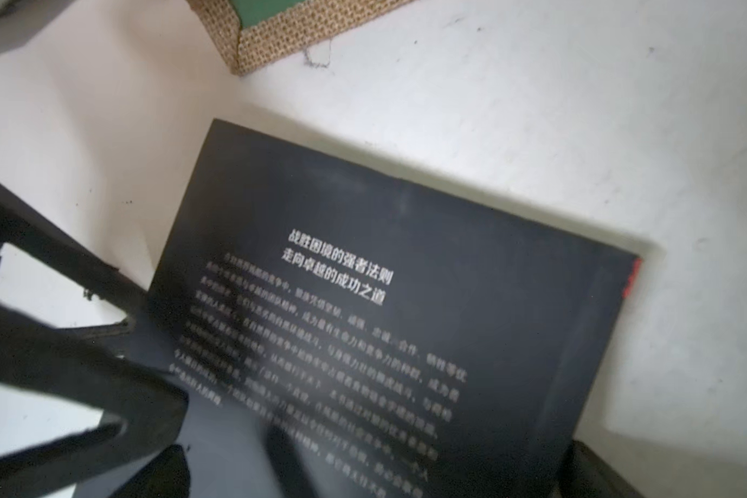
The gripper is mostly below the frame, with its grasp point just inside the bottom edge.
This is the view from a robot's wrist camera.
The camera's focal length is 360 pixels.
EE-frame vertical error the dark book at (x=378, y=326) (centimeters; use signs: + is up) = 2.3
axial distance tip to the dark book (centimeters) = 2.6
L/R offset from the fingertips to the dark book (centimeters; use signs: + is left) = -0.4
